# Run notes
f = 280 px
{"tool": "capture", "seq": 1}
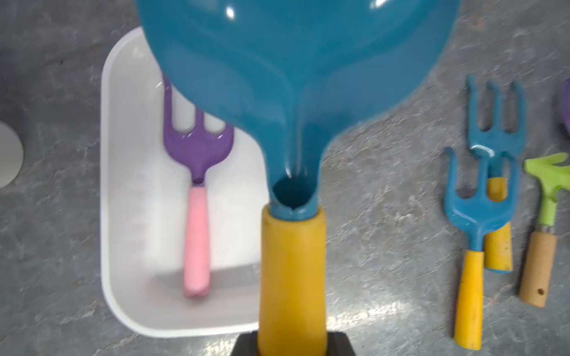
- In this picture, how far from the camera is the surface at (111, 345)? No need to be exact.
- about 28 cm
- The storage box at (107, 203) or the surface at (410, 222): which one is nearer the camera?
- the storage box at (107, 203)
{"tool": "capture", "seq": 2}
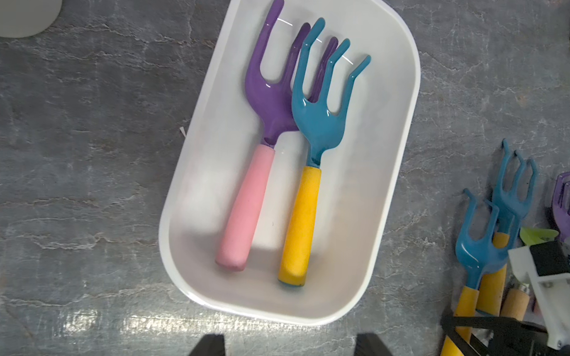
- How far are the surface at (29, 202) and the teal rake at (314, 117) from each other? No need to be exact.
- about 23 cm
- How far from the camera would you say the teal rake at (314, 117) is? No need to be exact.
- about 26 cm
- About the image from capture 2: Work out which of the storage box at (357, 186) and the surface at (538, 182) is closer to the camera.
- the storage box at (357, 186)
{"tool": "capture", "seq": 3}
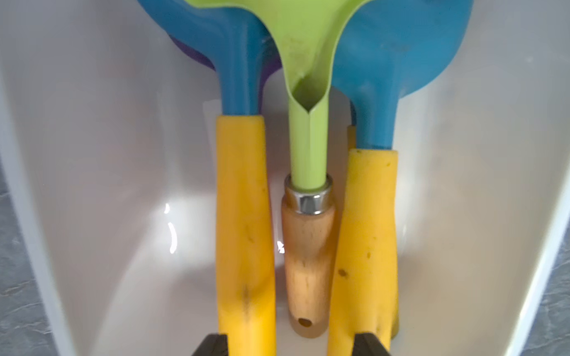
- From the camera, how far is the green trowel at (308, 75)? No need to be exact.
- about 9 cm
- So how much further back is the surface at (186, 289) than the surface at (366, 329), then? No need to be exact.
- about 5 cm
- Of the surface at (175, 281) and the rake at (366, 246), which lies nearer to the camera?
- the rake at (366, 246)
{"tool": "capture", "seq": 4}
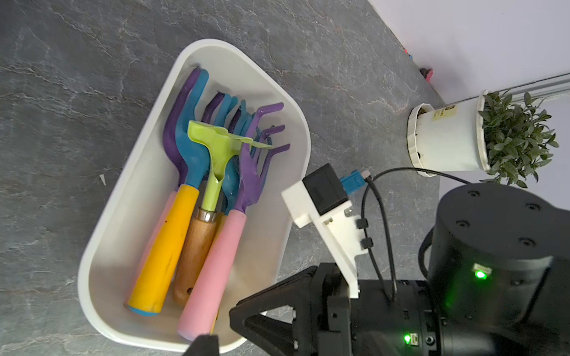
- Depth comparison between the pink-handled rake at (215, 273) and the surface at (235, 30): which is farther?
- the surface at (235, 30)
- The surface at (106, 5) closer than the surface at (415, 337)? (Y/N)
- N
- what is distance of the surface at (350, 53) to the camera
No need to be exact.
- about 50 cm
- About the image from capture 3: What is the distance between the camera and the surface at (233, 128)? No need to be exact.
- about 10 cm
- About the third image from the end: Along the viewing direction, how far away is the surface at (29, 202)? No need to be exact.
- about 20 cm
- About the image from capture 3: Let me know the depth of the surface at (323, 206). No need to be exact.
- about 10 cm
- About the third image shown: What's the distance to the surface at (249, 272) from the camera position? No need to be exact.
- about 10 cm
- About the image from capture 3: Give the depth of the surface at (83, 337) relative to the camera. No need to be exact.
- about 9 cm
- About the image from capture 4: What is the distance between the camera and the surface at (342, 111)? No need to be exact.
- about 48 cm
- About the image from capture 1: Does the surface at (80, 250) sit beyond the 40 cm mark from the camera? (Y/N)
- N
